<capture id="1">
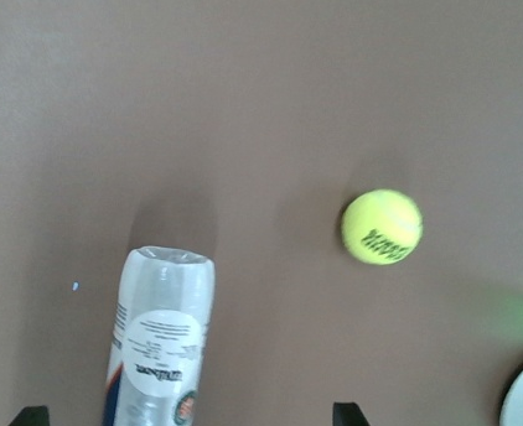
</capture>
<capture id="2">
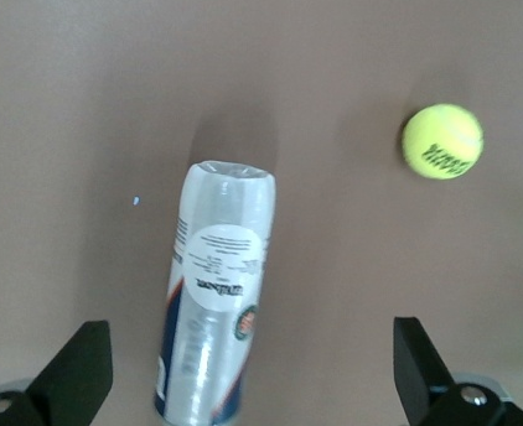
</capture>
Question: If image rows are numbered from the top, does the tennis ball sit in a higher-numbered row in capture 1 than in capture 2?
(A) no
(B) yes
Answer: (B)

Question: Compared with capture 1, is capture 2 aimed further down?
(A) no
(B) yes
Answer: (B)

